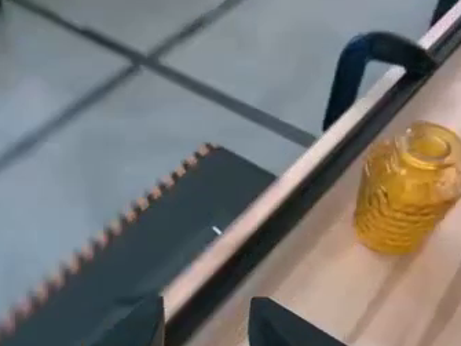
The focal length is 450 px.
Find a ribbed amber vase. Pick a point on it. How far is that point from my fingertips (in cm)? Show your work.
Where the fingertips would meet: pixel (213, 318), depth ≈ 11.0 cm
Ribbed amber vase: pixel (412, 188), depth ≈ 31.9 cm
Forward = object depth - fingertip depth = 31.9 - 11.0 = 20.9 cm
Right of the fingertips ≈ 16.2 cm
Down from the fingertips ≈ -5.6 cm
Straight-line distance = √(forward² + right² + down²) = √(20.9² + 16.2² + (-5.6)²) = 27.0 cm
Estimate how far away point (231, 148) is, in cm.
167.3
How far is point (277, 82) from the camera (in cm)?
189.2
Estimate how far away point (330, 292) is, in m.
0.364
